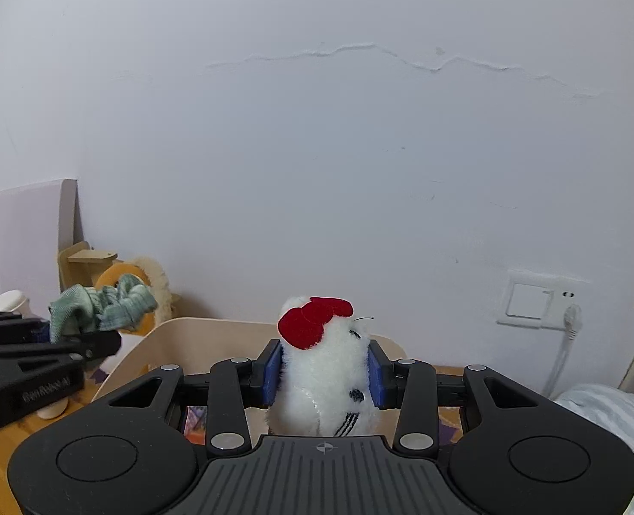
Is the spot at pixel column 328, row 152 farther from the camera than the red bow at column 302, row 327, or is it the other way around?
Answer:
the spot at pixel column 328, row 152
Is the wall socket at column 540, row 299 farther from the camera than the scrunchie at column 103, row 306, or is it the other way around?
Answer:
the wall socket
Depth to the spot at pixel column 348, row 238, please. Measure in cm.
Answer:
It's about 44.8 cm away.
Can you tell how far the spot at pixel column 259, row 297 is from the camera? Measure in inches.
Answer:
Close to 20.0 in.
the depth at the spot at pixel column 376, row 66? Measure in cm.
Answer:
Maybe 36.4 cm.
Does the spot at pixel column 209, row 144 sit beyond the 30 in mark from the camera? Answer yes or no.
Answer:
no
